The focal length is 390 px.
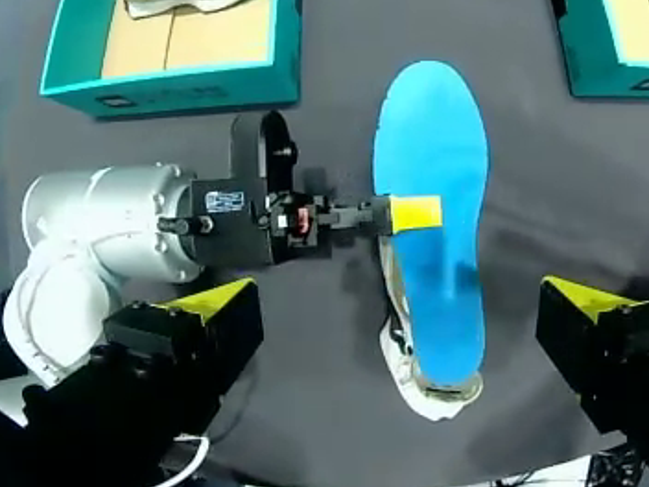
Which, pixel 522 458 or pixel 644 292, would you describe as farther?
pixel 522 458

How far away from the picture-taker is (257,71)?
39.2cm

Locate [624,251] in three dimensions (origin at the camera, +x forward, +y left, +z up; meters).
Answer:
(0.462, -0.438, -0.040)

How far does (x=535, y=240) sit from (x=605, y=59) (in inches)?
10.29

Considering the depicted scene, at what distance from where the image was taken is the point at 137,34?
0.54 m

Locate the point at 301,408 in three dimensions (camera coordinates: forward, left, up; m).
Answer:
(0.553, 0.043, -0.250)

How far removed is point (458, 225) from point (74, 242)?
1.011 feet

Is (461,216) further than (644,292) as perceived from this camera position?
No

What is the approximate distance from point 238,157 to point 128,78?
0.861 feet

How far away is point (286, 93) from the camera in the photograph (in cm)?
47.8

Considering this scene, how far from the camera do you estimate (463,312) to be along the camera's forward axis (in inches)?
11.23

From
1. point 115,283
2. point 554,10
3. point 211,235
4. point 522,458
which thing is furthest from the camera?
point 522,458

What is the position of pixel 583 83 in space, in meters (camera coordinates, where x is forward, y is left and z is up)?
(0.409, -0.348, 0.202)

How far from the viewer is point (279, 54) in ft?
1.31

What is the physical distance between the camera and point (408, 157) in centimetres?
27.5

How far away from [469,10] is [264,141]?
1.363 feet

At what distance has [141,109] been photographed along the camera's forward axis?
525mm

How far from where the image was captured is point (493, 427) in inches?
20.28

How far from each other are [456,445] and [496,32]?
0.63 metres

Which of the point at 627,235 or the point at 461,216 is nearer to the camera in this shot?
the point at 461,216

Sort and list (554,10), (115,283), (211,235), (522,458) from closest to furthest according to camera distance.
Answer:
(211,235) → (115,283) → (554,10) → (522,458)

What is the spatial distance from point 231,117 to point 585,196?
524 millimetres

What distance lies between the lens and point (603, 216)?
46.2 centimetres
